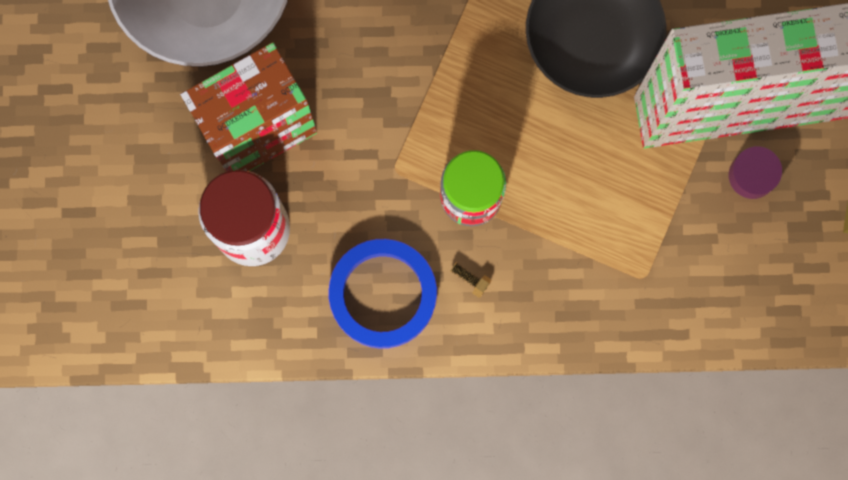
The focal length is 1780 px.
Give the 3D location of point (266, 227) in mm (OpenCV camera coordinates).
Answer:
(-141, -11, 1590)

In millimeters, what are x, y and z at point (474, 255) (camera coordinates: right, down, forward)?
(49, 15, 1735)

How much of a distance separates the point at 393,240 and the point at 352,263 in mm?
45

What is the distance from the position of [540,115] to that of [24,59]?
20.19 inches

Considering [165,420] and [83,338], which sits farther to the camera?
[165,420]

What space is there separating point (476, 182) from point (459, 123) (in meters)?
0.123

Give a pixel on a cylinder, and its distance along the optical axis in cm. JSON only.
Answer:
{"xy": [755, 172], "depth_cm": 171.7}

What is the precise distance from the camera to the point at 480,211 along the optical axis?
5.423 ft

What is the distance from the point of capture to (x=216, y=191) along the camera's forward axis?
1593 millimetres

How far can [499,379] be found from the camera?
2479 mm

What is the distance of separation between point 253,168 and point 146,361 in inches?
8.44

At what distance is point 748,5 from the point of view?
5.798ft

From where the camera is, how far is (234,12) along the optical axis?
69.38 inches

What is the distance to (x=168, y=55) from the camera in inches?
67.51

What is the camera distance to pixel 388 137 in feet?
5.743

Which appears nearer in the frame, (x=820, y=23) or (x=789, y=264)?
(x=820, y=23)

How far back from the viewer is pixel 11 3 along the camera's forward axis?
1.768m

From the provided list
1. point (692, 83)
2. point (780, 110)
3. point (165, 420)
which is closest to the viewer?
point (692, 83)
